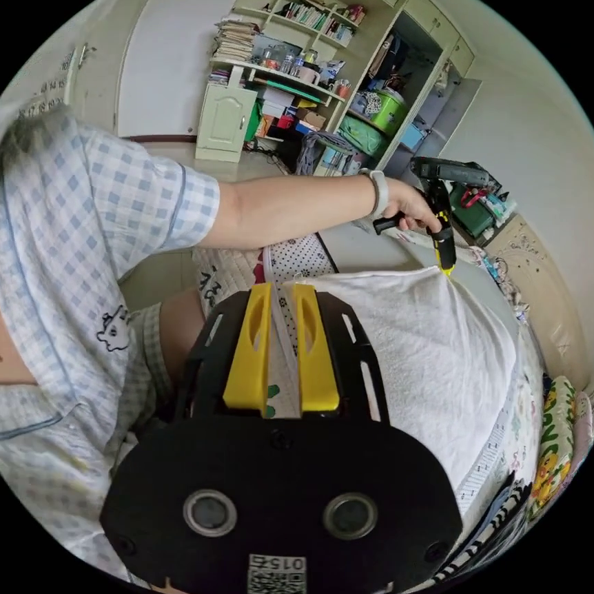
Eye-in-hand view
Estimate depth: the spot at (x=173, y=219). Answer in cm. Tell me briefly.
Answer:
The estimated depth of the spot at (x=173, y=219) from the camera is 15.9 cm.
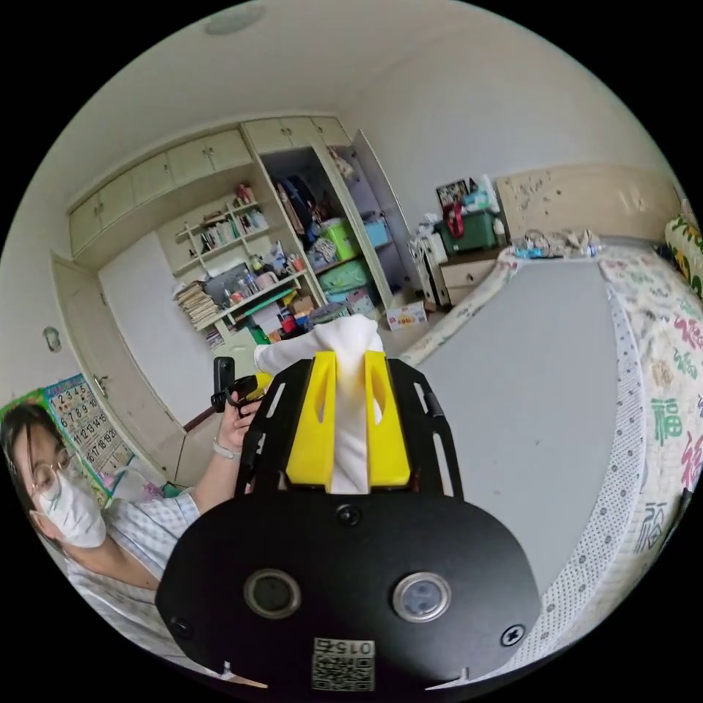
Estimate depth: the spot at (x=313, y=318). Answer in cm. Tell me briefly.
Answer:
The estimated depth of the spot at (x=313, y=318) from the camera is 173.2 cm.
